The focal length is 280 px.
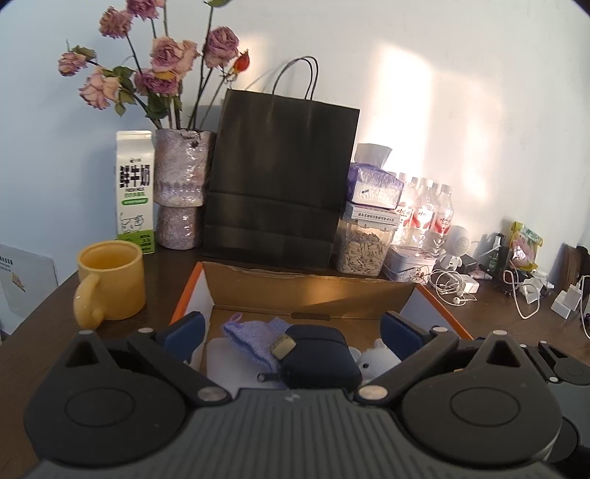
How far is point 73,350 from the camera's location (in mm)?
65

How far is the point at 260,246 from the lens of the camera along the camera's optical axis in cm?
53.5

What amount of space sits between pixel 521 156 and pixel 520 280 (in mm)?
390

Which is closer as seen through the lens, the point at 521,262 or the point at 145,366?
the point at 145,366

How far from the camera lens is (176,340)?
0.100 metres

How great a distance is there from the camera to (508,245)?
0.685 meters

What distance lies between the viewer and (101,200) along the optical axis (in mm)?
584

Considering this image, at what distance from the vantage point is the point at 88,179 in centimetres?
56.1

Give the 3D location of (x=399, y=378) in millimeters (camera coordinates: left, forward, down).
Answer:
(-28, 64, 36)

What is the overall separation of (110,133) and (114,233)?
10.24 inches

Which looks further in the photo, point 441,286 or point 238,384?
point 441,286

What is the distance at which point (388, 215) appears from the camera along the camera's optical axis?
0.500 metres

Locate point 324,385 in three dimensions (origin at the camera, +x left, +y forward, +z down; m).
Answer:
(-0.026, 0.210, 0.117)

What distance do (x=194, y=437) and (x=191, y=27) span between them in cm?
71.2

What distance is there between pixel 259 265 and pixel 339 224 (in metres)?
0.179

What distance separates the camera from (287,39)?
0.486m

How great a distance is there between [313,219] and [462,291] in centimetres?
37.9

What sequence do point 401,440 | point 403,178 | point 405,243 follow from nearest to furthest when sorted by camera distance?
point 401,440, point 403,178, point 405,243

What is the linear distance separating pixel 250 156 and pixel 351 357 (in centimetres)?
38.6

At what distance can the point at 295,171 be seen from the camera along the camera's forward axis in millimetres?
495

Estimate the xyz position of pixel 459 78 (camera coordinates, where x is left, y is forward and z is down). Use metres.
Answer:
(-0.438, 0.526, -0.442)

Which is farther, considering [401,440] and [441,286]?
[441,286]

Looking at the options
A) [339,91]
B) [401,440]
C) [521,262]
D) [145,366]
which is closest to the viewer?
[401,440]
